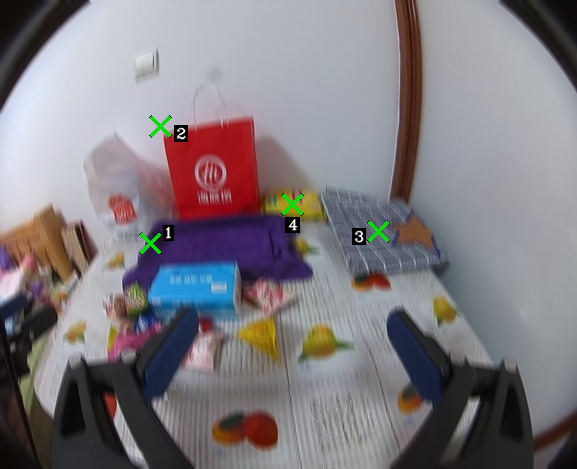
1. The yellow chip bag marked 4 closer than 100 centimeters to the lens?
yep
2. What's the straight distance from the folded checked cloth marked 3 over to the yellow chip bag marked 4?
24.1 centimeters
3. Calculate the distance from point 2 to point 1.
My estimate is 35.6 centimeters.
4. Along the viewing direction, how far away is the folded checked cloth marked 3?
I'd say 52.7 centimeters.
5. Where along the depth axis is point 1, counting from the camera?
Looks like 45.8 centimeters.
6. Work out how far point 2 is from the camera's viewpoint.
Point 2 sits about 50.4 centimeters away.
